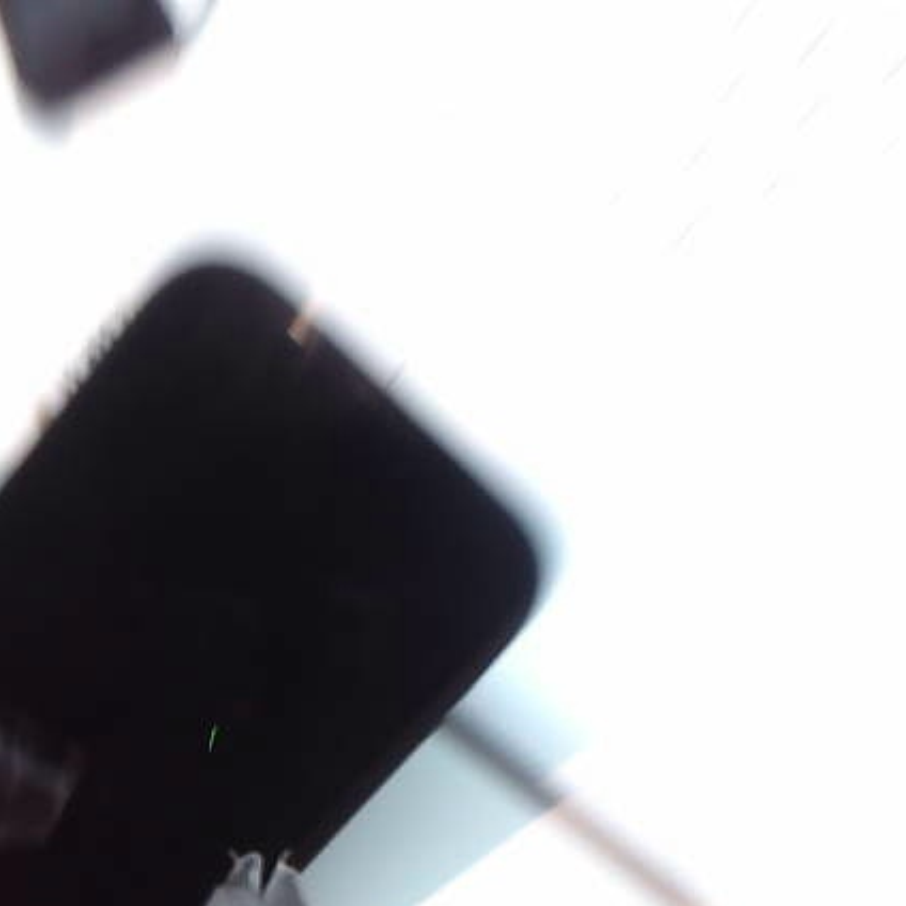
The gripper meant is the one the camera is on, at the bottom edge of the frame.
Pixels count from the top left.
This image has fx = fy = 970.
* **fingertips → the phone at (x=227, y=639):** 12.1 centimetres.
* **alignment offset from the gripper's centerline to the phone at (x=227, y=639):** 2.0 centimetres left, then 5.6 centimetres down.
